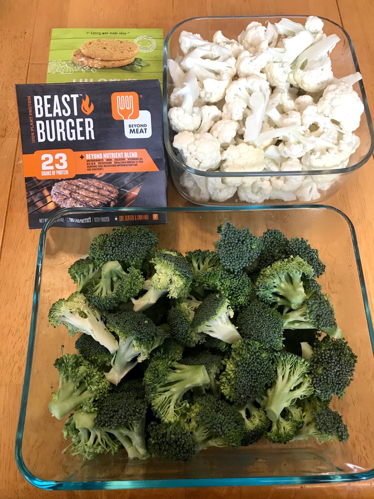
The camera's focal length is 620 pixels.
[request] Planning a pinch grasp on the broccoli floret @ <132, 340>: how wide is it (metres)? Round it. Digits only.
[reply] 0.04
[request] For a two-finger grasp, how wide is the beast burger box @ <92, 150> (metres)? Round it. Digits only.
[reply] 0.16
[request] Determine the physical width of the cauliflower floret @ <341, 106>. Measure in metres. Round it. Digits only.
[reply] 0.05
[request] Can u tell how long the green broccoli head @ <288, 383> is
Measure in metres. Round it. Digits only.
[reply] 0.06
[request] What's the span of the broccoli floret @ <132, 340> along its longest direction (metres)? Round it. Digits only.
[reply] 0.06
